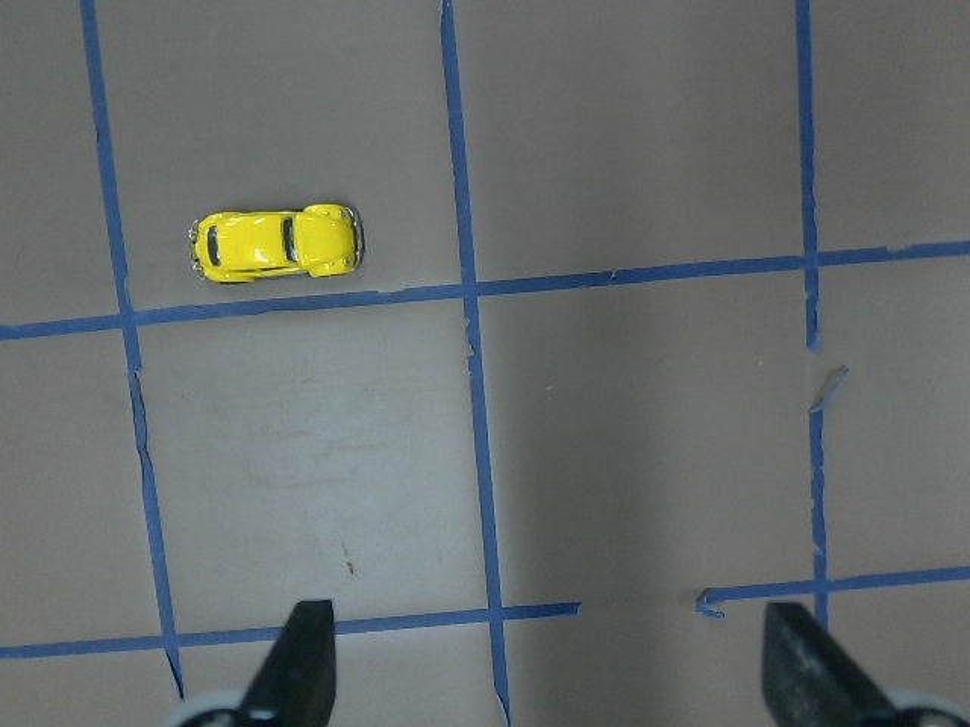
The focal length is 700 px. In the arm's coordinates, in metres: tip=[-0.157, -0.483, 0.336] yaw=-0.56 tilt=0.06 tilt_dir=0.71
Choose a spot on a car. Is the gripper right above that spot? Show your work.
Car: pixel (319, 241)
Going straight down, the gripper lands at: (501, 420)
Offset right in the picture ≈ -0.119 m
Offset up in the picture ≈ 0.125 m
Picture right, in the arm's axes = (cos(yaw), sin(yaw)) = (cos(-0.56), sin(-0.56)) = (0.847, -0.531)
Picture up, in the arm's axes = (-sin(yaw), cos(yaw)) = (0.531, 0.847)
Move = offset right × picture right + offset up × picture up = -0.119 × (0.847, -0.531) + 0.125 × (0.531, 0.847) = (-0.034, 0.169) m
Target = tip + move = (-0.157, -0.483) + (-0.034, 0.169) = (-0.191, -0.314) m
Length of the move = √((-0.034)² + 0.169²) = 0.172 m
Lined up (within 0.02 m)? 0.172 ≥ 0.02, so no
